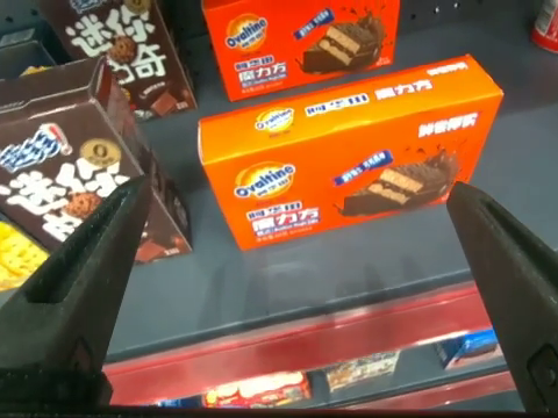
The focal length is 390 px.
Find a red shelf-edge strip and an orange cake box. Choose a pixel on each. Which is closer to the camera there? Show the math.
Red shelf-edge strip: pixel (386, 337), depth: about 26.7 cm
Orange cake box: pixel (357, 151), depth: about 23.2 cm
Depths: 23.2 < 26.7
Answer: orange cake box
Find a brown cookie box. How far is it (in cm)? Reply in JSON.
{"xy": [61, 163], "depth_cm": 20.4}
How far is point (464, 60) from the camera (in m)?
0.234
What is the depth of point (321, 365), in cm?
27.5
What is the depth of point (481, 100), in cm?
21.7
